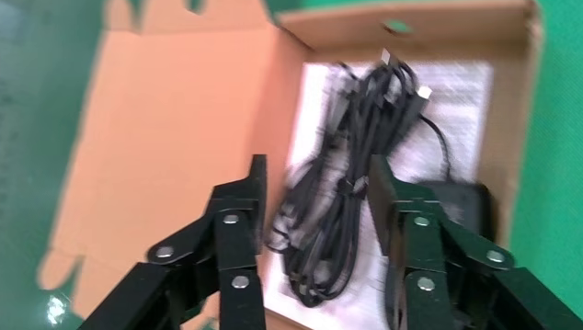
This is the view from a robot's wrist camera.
- Is the white printed sheet at (456, 86) further away from the camera than pixel (175, 207)? Yes or no?
- No
- Please identify which of pixel (508, 271) and pixel (471, 86) is nearest the camera.
- Pixel (508, 271)
- Using depth, how far is pixel (504, 117) from the white printed sheet at (456, 86)? In millimeters, please.
- Around 36 millimeters
- If you stretched a string from pixel (175, 207) straight to pixel (326, 70), how long would it be? In millimeters, please.
- Around 170 millimeters
- I want to know how far pixel (301, 325) is from the camera. In millimeters, please.
- Around 302 millimeters
- Which is closer to where the photo was taken from, pixel (326, 70) or pixel (504, 117)?
- Pixel (504, 117)
- camera to pixel (383, 321) distance pls
In millimeters, please.
- Around 265 millimeters
